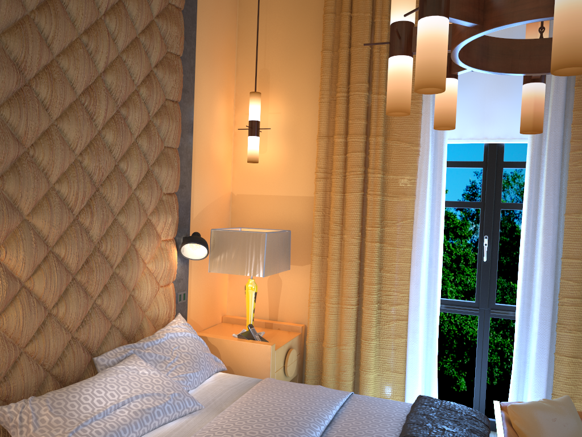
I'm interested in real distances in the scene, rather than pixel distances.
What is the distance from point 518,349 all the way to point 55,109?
3099 millimetres

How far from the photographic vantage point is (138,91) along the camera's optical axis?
288 centimetres

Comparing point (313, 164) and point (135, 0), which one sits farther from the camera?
point (313, 164)

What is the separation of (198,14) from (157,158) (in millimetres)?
1181

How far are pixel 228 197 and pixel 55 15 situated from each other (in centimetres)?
206

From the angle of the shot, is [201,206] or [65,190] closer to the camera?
[65,190]

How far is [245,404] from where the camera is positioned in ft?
8.26

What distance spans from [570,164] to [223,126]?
2467 millimetres

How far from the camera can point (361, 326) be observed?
361cm

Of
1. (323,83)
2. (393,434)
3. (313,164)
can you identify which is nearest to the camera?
(393,434)

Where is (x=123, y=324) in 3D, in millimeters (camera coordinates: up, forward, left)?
(-535, 2828, 943)

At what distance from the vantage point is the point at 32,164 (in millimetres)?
2195

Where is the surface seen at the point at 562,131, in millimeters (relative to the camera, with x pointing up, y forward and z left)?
(621, 3200, -1727)

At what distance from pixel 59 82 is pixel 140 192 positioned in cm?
79

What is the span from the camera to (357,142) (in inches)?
140

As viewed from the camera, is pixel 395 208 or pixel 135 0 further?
pixel 395 208

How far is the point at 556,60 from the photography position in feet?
3.90

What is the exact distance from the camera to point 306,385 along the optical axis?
2968 millimetres

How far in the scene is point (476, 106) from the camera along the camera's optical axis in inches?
145

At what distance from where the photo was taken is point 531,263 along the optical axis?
3321 mm

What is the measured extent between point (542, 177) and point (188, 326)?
248cm

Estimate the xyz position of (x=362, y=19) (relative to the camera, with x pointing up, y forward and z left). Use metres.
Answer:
(1.47, 3.54, -0.50)

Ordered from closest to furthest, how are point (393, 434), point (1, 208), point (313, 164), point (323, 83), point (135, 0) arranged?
1. point (1, 208)
2. point (393, 434)
3. point (135, 0)
4. point (323, 83)
5. point (313, 164)
